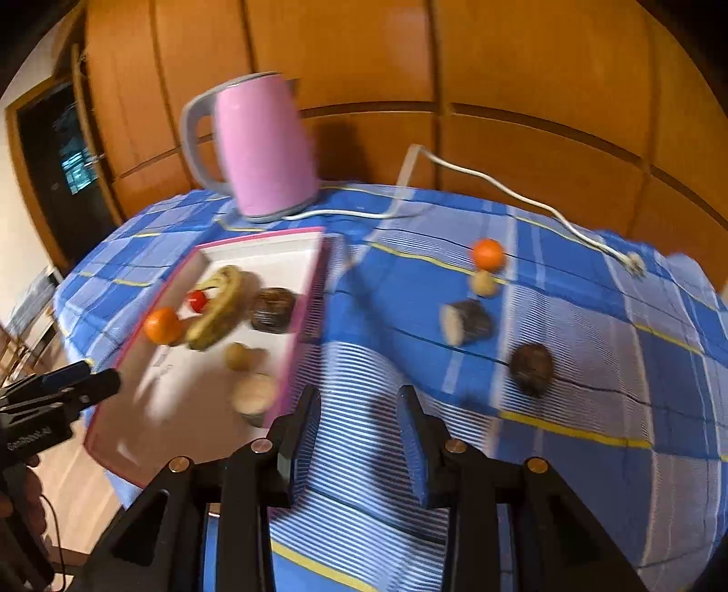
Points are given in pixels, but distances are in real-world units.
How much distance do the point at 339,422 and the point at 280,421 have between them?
8.8 centimetres

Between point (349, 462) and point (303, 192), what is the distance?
1.266 ft

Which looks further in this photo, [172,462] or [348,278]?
[348,278]

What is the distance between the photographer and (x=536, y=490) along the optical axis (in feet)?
0.17

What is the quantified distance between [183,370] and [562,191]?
1.924 ft

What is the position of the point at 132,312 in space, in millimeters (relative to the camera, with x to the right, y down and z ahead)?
(-273, -6, 259)

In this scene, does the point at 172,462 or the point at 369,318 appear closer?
the point at 172,462

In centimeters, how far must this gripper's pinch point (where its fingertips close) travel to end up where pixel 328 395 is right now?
6.2

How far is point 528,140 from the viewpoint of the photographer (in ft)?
1.05

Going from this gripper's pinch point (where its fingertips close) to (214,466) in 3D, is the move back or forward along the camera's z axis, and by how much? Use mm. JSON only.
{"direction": "back", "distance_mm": 61}

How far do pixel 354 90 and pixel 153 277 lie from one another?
47.2 centimetres

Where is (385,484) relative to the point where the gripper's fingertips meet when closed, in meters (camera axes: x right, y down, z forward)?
(0.014, 0.055, 0.005)

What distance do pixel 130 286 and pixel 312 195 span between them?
1.158 feet

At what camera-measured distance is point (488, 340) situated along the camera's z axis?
0.22 metres

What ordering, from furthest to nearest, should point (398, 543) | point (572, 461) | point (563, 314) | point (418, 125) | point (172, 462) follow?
point (418, 125), point (563, 314), point (572, 461), point (398, 543), point (172, 462)

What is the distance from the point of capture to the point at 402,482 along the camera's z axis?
0.13 meters

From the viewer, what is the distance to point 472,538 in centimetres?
4.1

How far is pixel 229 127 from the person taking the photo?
1.003ft

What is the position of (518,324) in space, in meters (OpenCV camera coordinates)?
(0.149, 0.006, 0.231)

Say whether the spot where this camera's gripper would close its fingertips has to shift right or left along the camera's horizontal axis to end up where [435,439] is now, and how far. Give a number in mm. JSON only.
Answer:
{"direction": "right", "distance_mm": 23}

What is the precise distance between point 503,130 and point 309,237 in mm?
357

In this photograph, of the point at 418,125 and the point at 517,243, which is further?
the point at 418,125

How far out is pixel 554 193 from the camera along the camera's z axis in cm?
35.6

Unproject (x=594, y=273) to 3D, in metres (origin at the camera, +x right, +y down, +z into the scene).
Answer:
(0.311, -0.059, 0.267)

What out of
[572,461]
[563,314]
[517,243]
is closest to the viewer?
[572,461]

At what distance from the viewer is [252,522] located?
0.05 metres

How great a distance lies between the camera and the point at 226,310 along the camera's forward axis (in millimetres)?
242
